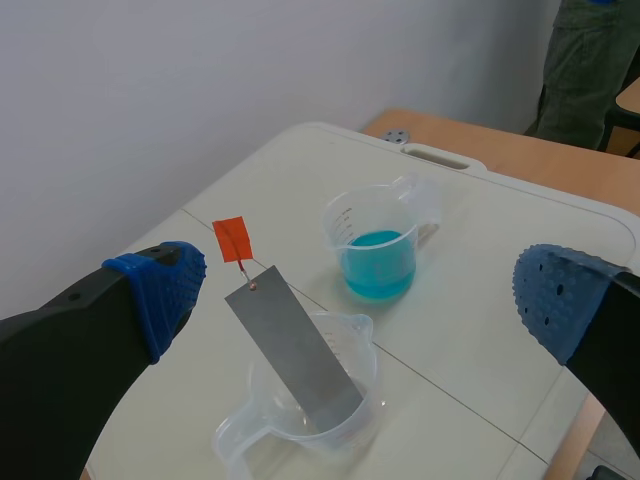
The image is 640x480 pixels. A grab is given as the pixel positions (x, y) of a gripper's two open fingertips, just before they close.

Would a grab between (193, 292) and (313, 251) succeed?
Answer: Yes

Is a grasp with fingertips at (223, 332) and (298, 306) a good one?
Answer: No

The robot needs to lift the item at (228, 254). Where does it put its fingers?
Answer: [[196, 299], [306, 241]]

